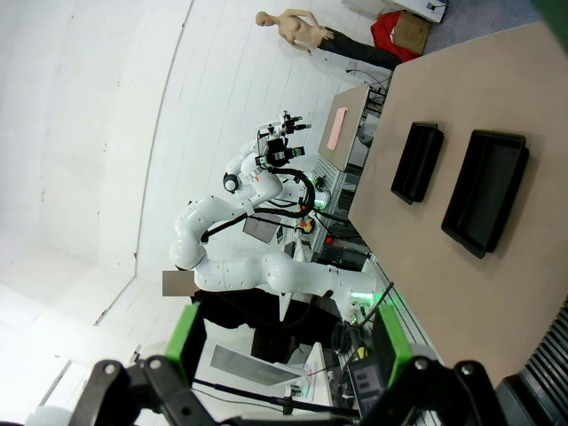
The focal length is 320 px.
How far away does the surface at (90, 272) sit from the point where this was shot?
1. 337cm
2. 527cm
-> 1
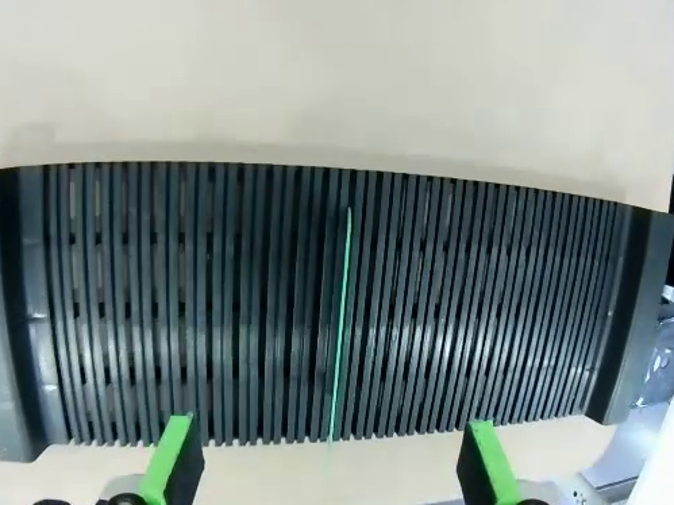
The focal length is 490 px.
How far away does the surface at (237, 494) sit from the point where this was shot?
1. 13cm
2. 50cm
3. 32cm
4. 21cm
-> 3
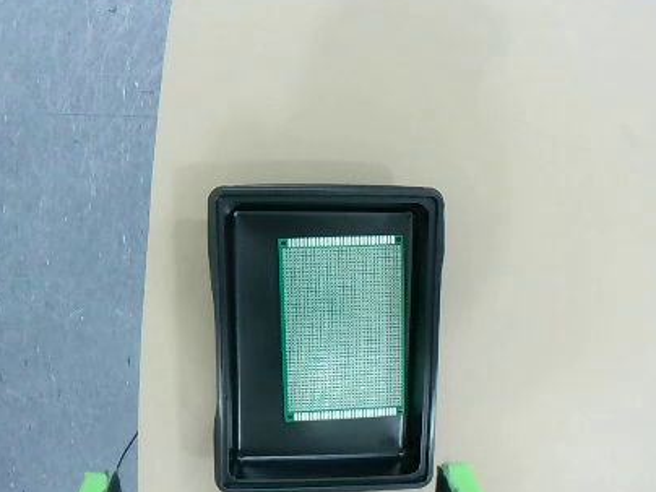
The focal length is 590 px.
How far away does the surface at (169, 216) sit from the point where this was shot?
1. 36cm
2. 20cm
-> 1
